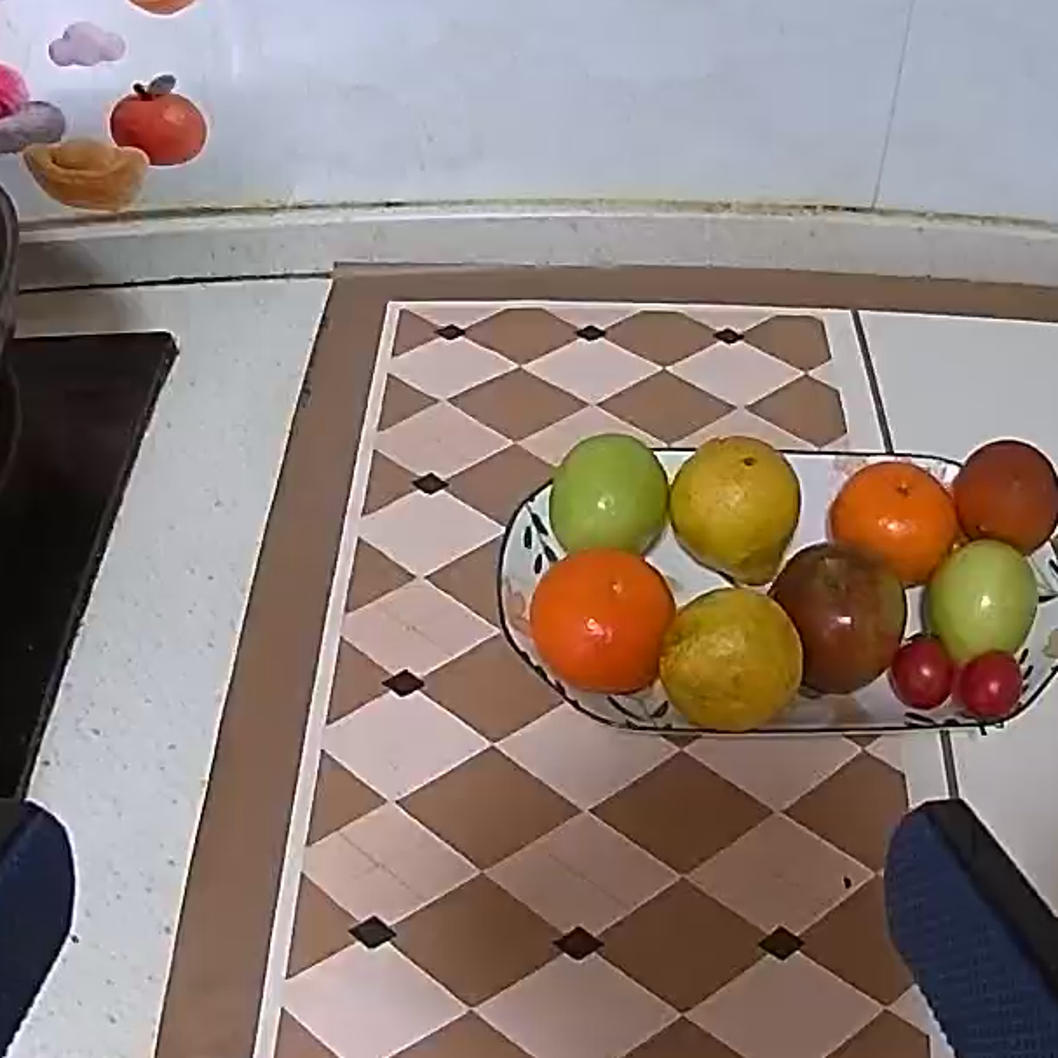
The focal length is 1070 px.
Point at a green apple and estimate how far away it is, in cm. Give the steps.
Location: (605, 488)
Edge pixels: (551, 491), (666, 494)
Size in pixels = √((666 − 551)² + (494 − 491)²) = 115 px
Real size ≈ 5.2 cm
Distance = focal length × real size ÷ size in pixels = 1070 × 5.2 ÷ 115 = 48.4 cm
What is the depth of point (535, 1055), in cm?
37.1
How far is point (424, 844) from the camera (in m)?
0.431
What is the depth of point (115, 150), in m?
0.620
